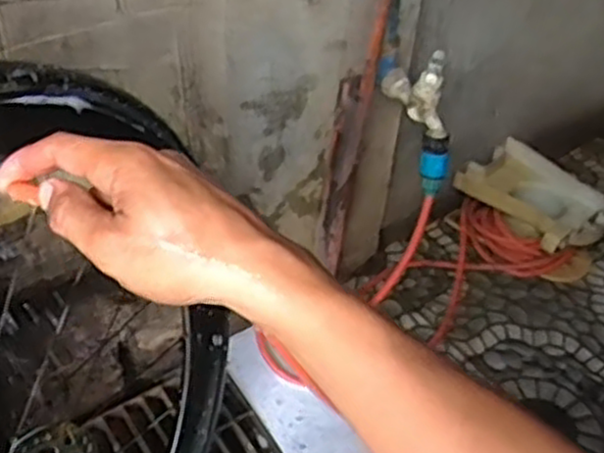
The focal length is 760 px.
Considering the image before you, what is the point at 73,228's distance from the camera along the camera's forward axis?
14.86 inches

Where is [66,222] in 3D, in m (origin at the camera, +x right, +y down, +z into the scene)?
(-0.119, -0.003, 0.380)

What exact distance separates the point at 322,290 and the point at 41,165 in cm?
16.5

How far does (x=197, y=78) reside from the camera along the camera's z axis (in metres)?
0.908

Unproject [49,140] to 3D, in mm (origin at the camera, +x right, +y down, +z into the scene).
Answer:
(-134, -46, 400)

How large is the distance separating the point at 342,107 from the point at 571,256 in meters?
0.598

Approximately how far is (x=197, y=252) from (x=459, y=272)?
3.239 feet

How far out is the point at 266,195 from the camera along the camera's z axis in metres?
1.010

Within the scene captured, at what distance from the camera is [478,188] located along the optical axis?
4.279 feet

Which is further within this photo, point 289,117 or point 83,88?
point 289,117

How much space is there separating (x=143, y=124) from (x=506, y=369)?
0.744 metres

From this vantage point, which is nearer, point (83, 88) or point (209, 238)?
point (209, 238)

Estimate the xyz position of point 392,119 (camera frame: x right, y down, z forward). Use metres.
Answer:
(0.125, -0.150, 1.054)

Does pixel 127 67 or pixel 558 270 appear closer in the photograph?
pixel 127 67

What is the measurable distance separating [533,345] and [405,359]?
2.879ft

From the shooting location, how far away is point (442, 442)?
14.56 inches

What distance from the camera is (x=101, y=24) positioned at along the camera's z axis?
79.9 centimetres

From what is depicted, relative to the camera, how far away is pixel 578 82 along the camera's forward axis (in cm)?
155.2

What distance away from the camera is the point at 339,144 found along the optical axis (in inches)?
36.89

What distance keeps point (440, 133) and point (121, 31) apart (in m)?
0.386

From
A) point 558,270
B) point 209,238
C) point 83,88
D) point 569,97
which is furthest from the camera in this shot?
point 569,97

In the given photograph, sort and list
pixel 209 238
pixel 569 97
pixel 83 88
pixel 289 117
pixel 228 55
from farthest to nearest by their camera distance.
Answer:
pixel 569 97, pixel 289 117, pixel 228 55, pixel 83 88, pixel 209 238

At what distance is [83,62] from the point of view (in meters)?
0.819
